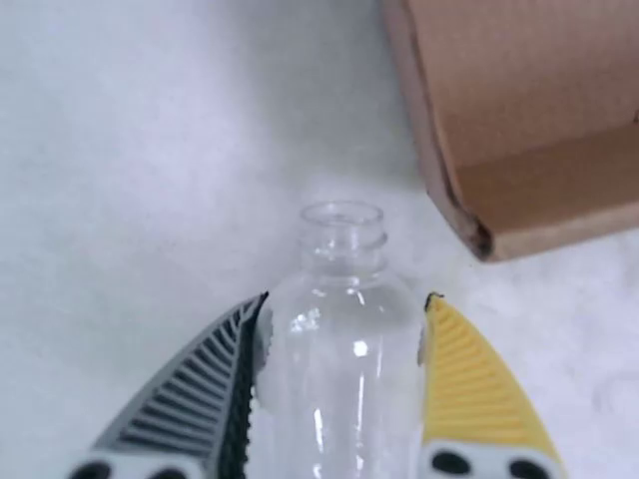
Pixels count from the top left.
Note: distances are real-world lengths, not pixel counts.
[INFO] est. distance point (156, 346) to point (524, 189): 4.5 inches
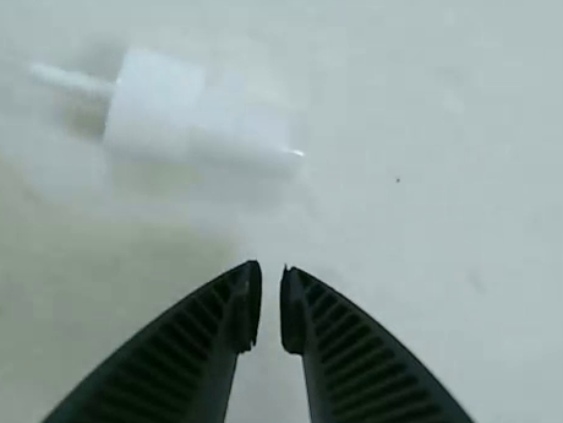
[INFO] est. distance point (295, 298) to point (367, 110): 2.8 inches
